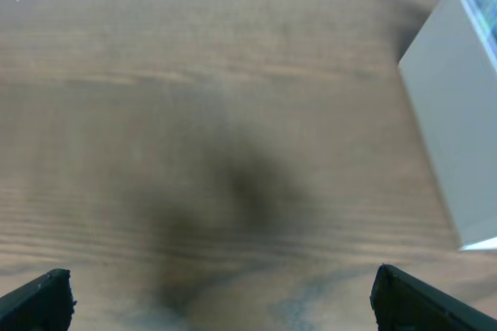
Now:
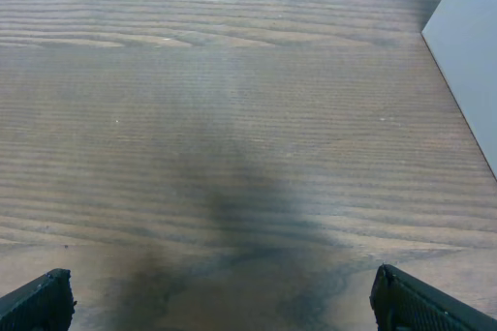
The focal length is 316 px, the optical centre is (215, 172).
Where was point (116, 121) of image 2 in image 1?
[136, 155]
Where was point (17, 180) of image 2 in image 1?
[60, 208]
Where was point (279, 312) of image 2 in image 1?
[269, 313]
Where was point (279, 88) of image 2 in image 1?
[272, 122]
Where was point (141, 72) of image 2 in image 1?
[154, 107]
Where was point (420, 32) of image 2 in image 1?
[396, 65]
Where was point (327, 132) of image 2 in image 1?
[311, 162]
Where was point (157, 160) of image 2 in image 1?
[171, 189]
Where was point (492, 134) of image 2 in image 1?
[444, 166]
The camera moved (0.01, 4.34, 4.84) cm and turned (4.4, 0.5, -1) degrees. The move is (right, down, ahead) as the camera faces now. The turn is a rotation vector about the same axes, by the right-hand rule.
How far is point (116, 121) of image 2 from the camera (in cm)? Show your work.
Same point in image 1: (136, 155)
Lens distortion: small
With the camera's turn undone = (136, 155) rotated by (-4.4, -0.5, 1) degrees = (133, 178)
Shift in y = 178 − 121 = 57 px
Pixels from centre = 178 − 172 = 6 px
Depth = (focal length × move down − pixels from centre × move ahead) ÷ shift = (316 × 4.34 − 6 × 4.84) ÷ 57 = (1371.44 − 29.04) ÷ 57 = 1342.4 ÷ 57 = 23.6 cm
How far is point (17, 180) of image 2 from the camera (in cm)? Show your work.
Same point in image 1: (60, 208)
Lens distortion: small
With the camera's turn undone = (60, 208) rotated by (-4.4, -0.5, 1) degrees = (54, 230)
Shift in y = 230 − 180 = 50 px
Pixels from centre = 230 − 172 = 58 px
Depth = (focal length × move down − pixels from centre × move ahead) ÷ shift = (316 × 4.34 − 58 × 4.84) ÷ 50 = (1371.44 − 280.72) ÷ 50 = 1090.72 ÷ 50 = 21.8 cm
